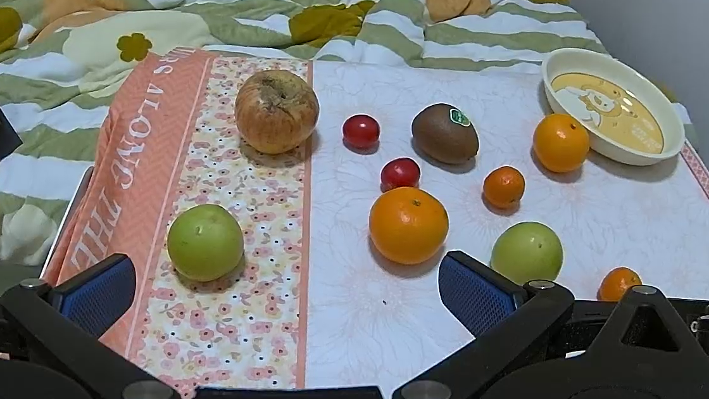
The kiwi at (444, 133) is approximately 6.0 cm in width.
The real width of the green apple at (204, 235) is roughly 5.1 cm.
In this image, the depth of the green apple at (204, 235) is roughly 30.2 cm.
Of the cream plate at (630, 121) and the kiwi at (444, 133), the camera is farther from the cream plate.
